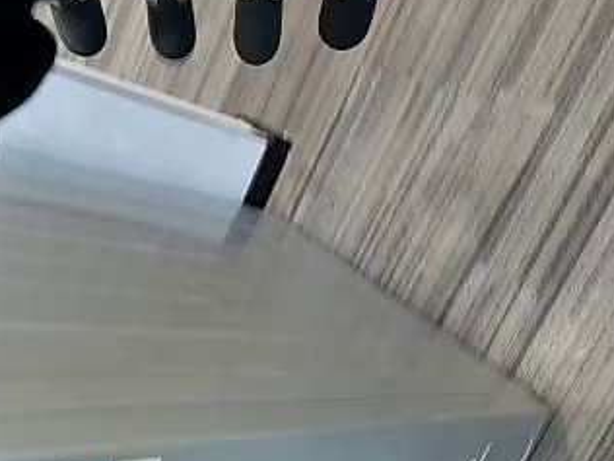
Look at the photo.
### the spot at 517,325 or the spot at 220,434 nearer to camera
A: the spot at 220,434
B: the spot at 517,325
A

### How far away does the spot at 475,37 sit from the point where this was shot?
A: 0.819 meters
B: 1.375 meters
A

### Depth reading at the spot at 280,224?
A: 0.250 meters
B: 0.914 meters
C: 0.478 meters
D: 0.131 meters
B

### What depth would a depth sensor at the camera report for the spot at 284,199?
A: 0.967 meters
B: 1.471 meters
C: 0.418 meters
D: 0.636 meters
A

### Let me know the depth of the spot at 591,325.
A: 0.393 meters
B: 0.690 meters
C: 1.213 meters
B

